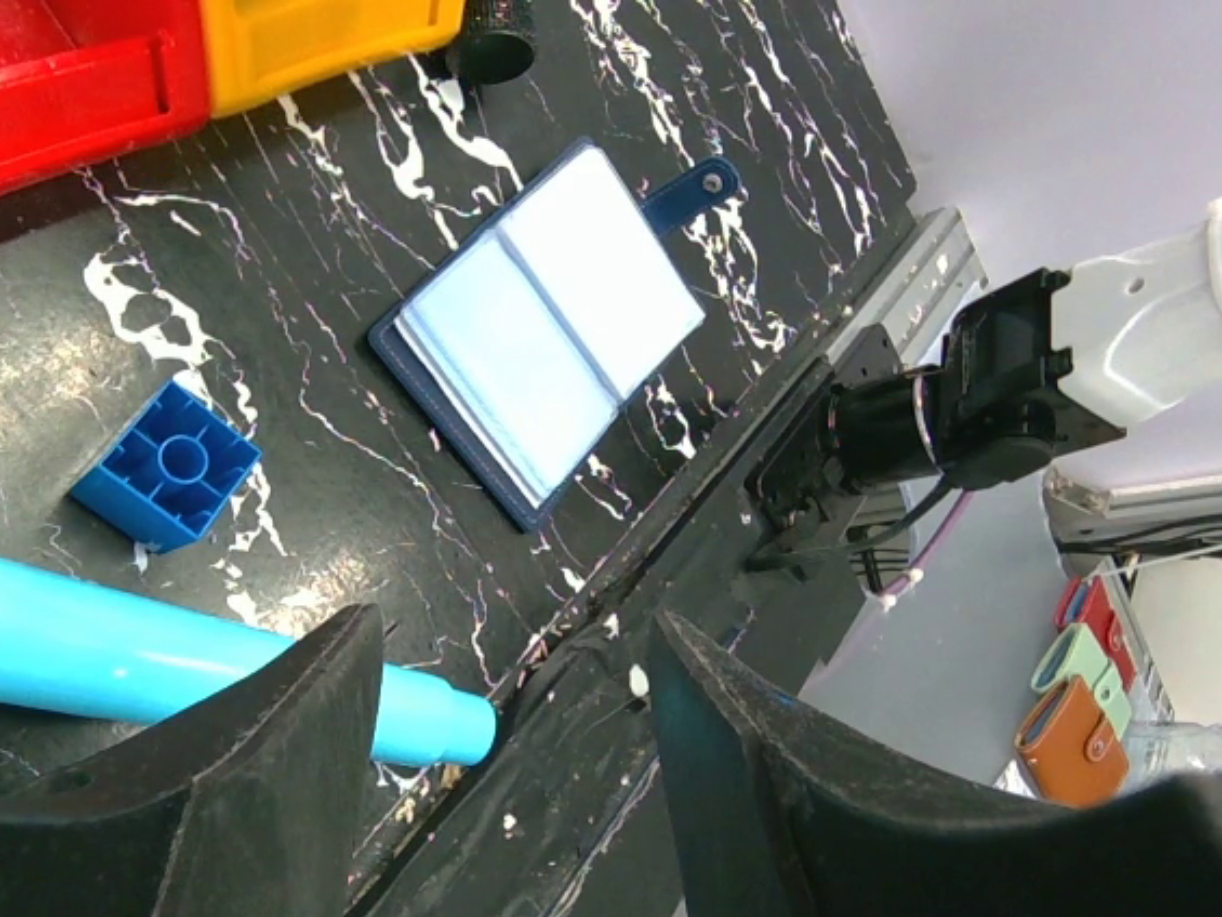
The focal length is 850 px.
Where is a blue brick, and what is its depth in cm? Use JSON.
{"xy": [167, 461], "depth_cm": 23.1}
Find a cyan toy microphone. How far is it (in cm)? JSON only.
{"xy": [63, 639], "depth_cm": 20.8}
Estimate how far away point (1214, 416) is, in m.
0.64
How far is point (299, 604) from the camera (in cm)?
28.6
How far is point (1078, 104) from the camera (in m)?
0.58
